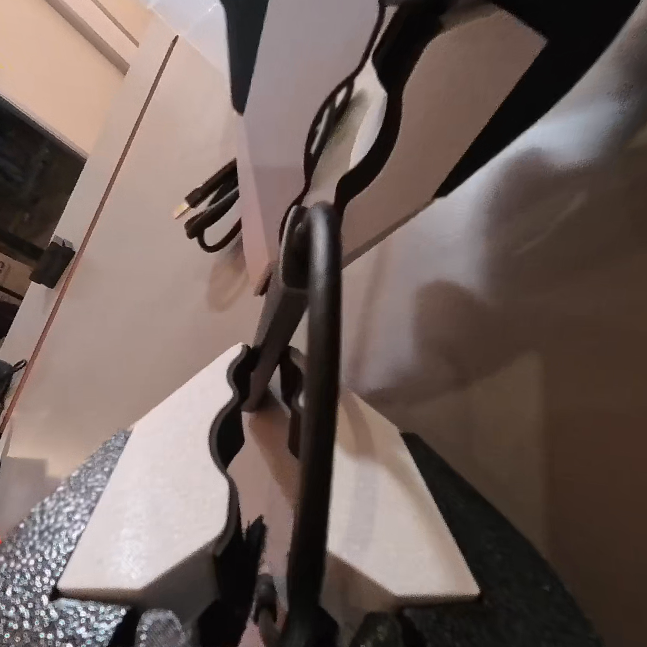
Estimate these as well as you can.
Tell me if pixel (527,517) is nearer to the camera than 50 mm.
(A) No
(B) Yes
A
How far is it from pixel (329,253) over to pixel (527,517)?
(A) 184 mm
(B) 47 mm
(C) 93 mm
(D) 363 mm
C
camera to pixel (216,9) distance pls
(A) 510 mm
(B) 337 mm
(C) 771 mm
B
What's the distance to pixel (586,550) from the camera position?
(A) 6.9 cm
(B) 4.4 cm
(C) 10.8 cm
C
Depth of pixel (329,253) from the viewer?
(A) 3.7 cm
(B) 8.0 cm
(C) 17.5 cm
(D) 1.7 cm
B
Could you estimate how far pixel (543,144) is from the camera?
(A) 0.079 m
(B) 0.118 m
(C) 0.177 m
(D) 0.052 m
C
